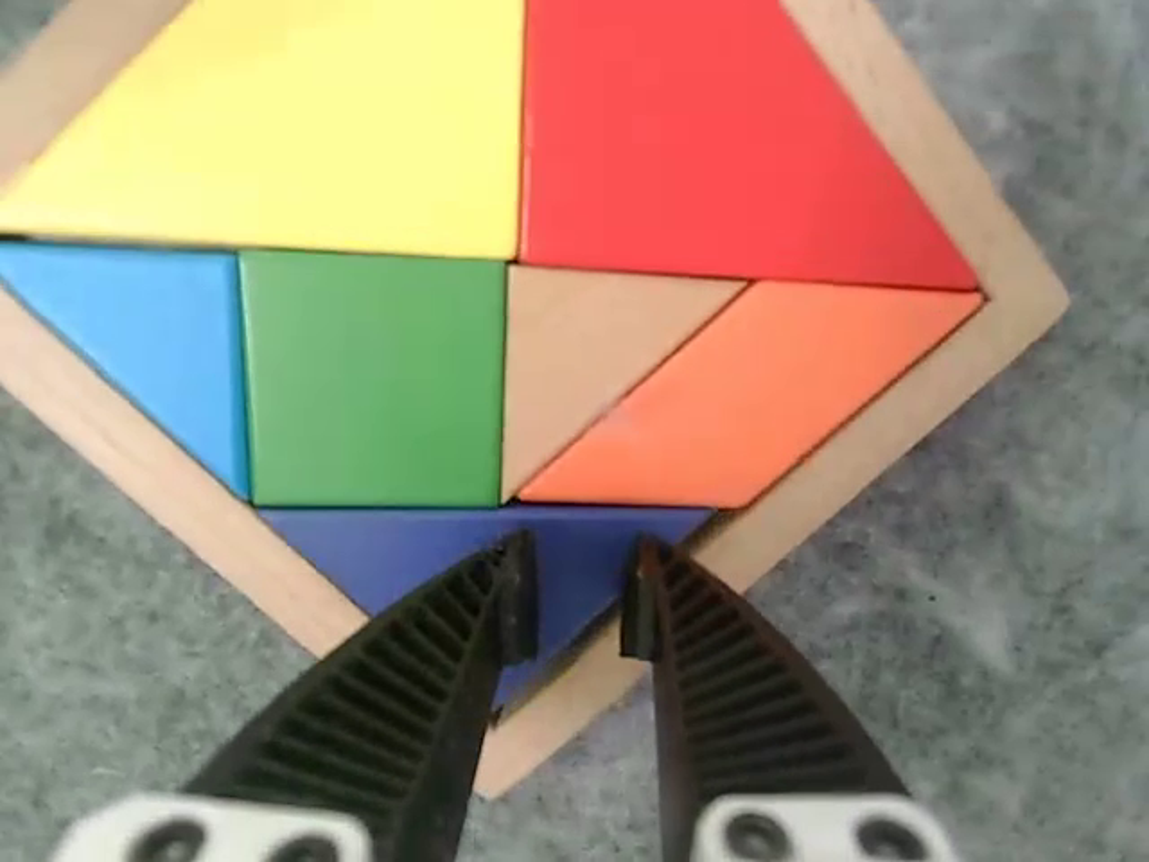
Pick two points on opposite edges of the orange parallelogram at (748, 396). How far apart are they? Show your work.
True size ≈ 2.5 cm
Edge pixels: (695, 334), (800, 457)
Size in pixels = √((800 − 695)² + (457 − 334)²) = 162 px
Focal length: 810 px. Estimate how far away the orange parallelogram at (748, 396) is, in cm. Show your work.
Depth = focal length × true size ÷ size in pixels = 810 × 2.5 ÷ 162 = 12.5 cm
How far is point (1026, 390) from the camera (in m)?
0.129
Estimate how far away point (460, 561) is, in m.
0.120
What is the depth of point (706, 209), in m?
0.111
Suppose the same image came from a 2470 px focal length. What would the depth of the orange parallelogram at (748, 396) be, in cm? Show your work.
Depth = focal length × true size ÷ size in pixels = 2470 × 2.5 ÷ 162 = 38.1 cm
